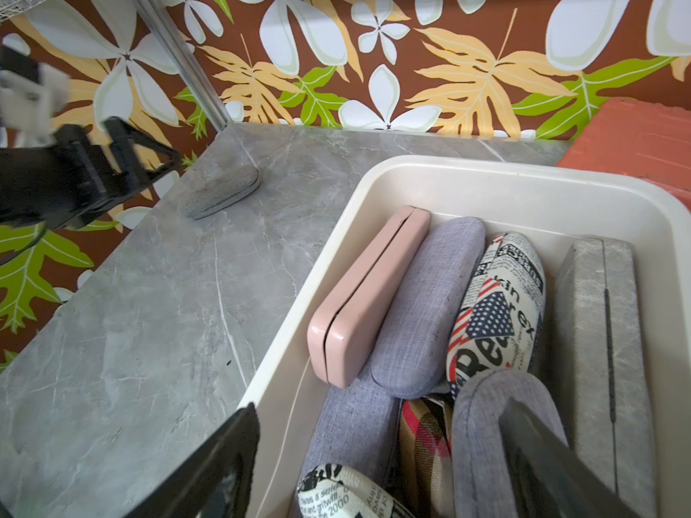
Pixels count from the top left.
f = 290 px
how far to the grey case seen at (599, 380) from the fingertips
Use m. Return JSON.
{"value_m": 0.148}
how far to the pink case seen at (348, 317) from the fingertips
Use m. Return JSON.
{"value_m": 0.093}
